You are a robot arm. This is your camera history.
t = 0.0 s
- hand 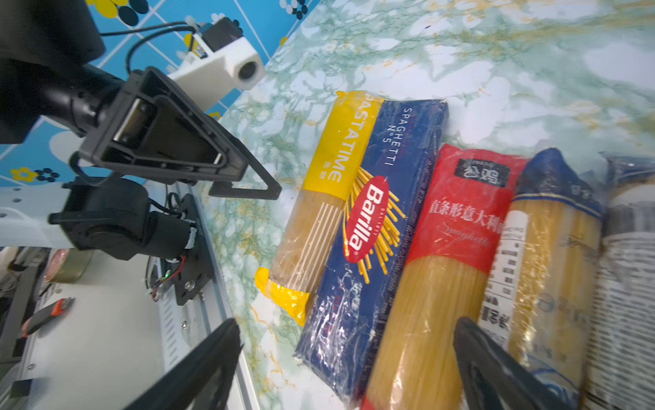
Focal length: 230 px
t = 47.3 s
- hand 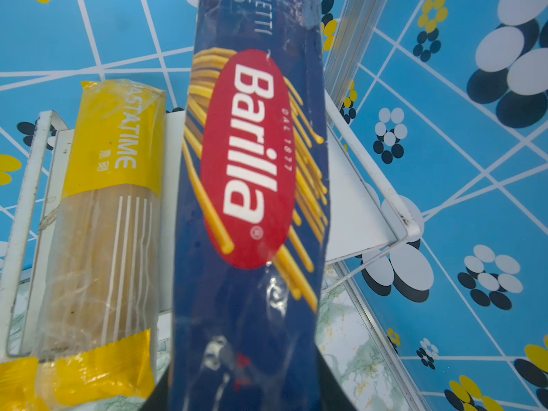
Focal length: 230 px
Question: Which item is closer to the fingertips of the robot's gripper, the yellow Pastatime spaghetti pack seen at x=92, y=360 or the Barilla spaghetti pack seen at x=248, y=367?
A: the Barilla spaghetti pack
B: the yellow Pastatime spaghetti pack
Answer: A: the Barilla spaghetti pack

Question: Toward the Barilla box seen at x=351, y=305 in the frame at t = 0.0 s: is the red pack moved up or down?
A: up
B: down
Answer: B: down

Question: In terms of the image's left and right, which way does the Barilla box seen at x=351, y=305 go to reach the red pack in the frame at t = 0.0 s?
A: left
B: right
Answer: B: right

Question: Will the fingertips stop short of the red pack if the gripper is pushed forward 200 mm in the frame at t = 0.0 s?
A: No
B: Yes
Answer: A: No

